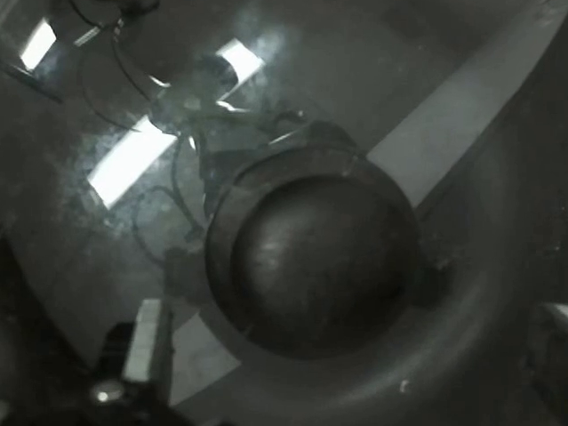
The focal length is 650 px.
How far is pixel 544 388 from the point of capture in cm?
15.6

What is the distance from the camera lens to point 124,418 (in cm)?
10.6

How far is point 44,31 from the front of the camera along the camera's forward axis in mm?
213

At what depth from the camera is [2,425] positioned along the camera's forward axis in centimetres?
10.0

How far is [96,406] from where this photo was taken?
0.357 feet
